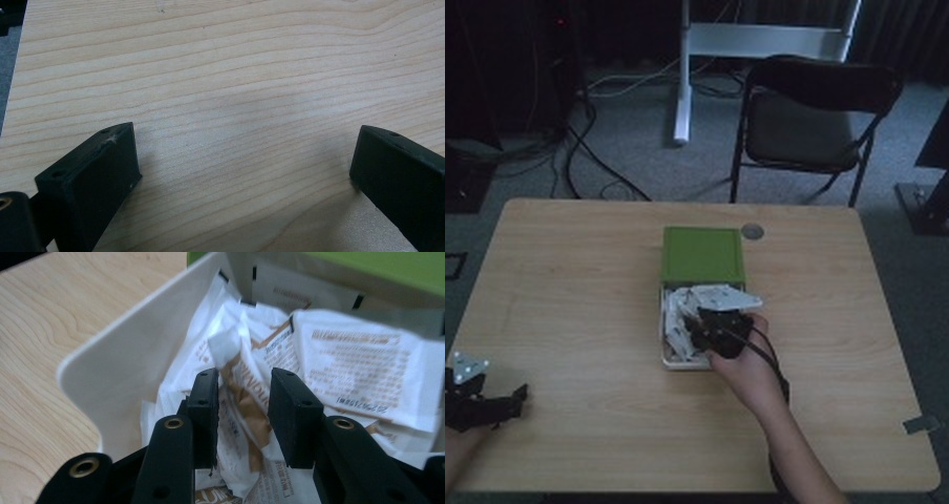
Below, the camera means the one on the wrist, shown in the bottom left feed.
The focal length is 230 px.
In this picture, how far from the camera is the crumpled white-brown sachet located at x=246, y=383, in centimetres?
Approx. 10.3 centimetres

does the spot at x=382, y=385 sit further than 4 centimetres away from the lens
Yes

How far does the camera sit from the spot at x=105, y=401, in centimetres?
Approx. 10.3 centimetres

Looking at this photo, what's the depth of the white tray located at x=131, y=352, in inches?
Approx. 4.1 inches

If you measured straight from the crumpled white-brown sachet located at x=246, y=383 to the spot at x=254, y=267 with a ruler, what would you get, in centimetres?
Approx. 8.8 centimetres

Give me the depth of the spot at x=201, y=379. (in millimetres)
Approx. 90 millimetres

